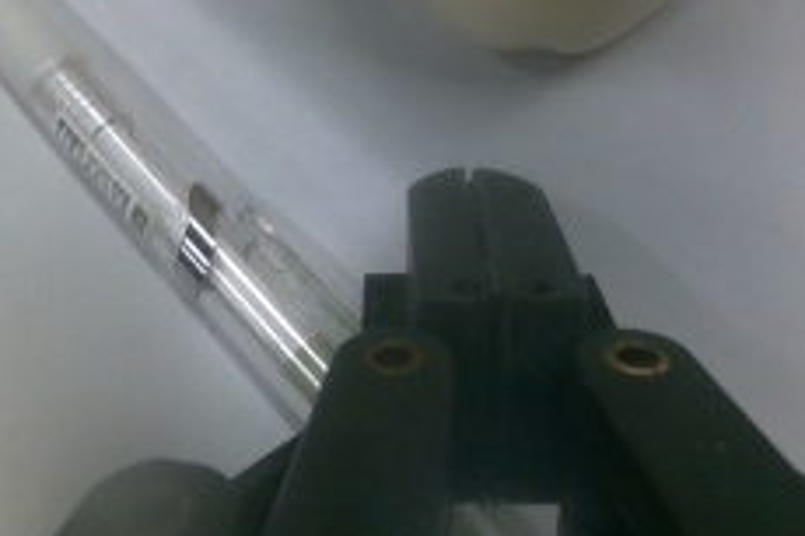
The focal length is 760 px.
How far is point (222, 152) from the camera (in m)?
0.12
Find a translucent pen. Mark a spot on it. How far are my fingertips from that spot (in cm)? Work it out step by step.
Where the fingertips would meet: at (461, 232), depth ≈ 11.2 cm
Translucent pen: at (215, 246), depth ≈ 10.7 cm
Ahead = object depth − fingertip depth = 10.7 − 11.2 = -0.5 cm
Right of the fingertips ≈ -3.5 cm
Down from the fingertips ≈ 0.2 cm
Straight-line distance = √(ahead² + right² + down²) = √((-0.5)² + (-3.5)² + 0.2²) = 3.5 cm
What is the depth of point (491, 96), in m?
0.13
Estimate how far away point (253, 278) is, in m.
0.10
